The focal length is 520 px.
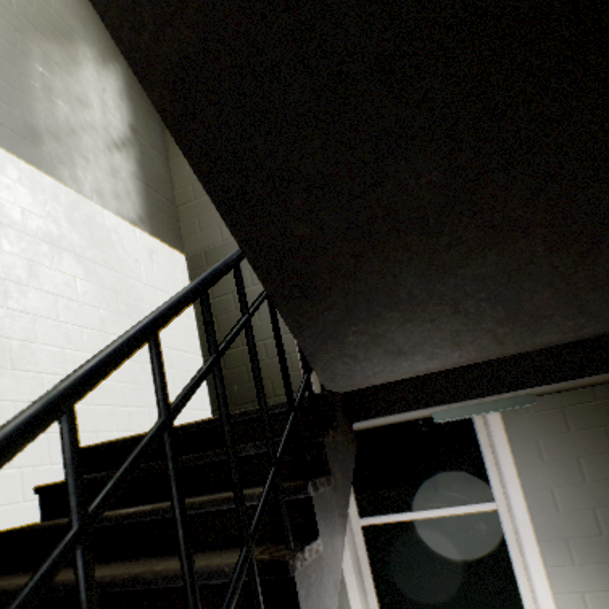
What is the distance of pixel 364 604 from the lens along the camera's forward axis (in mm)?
3819

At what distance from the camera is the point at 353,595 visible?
3762mm

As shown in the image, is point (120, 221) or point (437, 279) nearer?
point (437, 279)

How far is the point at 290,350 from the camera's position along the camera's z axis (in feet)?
14.3

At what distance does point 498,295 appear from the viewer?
1894 mm

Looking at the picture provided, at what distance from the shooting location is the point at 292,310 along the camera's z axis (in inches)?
74.8

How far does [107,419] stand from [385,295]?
205 cm

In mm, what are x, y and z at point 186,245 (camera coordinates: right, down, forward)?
(-1145, -539, 4870)

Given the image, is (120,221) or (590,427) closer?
(590,427)

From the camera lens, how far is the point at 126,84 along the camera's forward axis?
4714 millimetres

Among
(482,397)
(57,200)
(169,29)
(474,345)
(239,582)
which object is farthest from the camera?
(57,200)

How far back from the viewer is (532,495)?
364 centimetres

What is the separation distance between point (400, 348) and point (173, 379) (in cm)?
239

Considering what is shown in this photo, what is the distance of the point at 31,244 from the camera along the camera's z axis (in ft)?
9.38

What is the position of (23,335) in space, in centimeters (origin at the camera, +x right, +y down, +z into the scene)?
(-151, 17, 258)

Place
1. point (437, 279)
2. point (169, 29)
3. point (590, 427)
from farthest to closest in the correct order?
1. point (590, 427)
2. point (437, 279)
3. point (169, 29)

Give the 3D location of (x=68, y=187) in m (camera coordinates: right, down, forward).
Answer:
(-1.60, -0.78, 3.38)

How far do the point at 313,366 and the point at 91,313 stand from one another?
179 centimetres

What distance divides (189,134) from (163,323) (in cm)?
57

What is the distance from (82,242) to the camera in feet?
11.0

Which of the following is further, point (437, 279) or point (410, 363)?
point (410, 363)

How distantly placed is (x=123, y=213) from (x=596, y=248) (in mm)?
3248

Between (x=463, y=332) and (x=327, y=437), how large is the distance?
0.65m
